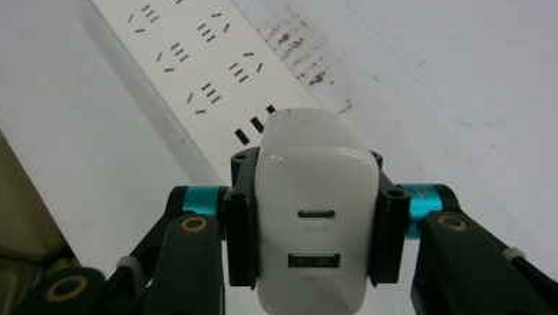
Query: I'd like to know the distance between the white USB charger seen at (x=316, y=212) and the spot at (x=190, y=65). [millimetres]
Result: 188
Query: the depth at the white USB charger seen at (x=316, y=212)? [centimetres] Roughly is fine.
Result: 8
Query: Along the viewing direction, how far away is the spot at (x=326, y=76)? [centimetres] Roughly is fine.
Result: 25
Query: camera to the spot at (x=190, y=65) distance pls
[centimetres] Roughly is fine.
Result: 23
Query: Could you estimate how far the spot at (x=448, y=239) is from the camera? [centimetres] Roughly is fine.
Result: 7
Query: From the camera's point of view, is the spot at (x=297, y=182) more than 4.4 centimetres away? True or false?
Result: true
